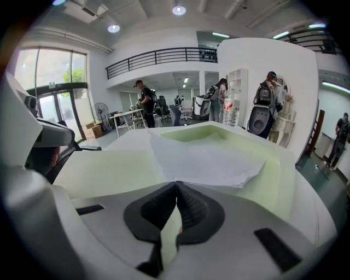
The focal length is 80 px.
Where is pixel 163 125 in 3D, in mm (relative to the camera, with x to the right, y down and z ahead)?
(-559, -694, 3603)

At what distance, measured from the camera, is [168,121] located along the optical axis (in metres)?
4.197

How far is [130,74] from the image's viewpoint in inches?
137.79

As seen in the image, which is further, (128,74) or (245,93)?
(128,74)

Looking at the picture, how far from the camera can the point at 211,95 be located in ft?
6.268

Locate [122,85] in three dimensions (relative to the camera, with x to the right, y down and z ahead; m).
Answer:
(-3.631, -3.693, 4.366)

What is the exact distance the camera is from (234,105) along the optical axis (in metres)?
0.302

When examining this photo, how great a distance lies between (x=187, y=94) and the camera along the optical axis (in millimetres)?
5293

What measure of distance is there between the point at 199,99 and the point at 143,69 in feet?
11.176

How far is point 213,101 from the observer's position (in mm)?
2010

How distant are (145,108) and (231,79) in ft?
10.744

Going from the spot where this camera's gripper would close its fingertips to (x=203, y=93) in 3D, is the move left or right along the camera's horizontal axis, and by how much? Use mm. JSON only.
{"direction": "right", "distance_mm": 1433}

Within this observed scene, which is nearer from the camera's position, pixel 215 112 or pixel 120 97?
pixel 215 112

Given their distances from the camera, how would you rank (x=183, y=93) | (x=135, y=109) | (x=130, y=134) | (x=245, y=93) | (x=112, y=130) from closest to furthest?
(x=130, y=134)
(x=245, y=93)
(x=135, y=109)
(x=112, y=130)
(x=183, y=93)

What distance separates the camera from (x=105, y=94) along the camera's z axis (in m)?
3.610

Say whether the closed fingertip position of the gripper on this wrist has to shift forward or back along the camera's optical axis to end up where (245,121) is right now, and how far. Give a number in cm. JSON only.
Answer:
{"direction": "forward", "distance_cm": 225.1}

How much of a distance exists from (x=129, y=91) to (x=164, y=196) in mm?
6810

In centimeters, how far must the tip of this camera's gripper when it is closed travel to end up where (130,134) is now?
43.5

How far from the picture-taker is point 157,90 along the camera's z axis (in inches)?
203.65

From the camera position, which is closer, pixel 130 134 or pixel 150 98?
pixel 130 134

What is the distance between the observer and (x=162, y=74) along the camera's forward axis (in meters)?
3.681

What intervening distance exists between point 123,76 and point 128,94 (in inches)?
63.82

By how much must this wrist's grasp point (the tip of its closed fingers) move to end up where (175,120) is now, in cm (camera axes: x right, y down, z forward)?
(-2.3, -41.0, 130.3)

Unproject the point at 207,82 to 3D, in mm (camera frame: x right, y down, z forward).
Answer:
(1903, -3609, 4277)

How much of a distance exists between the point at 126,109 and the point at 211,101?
5.756 metres

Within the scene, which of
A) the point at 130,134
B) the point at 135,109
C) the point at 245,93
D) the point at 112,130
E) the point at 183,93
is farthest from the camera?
the point at 183,93

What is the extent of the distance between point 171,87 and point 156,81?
102.3 cm
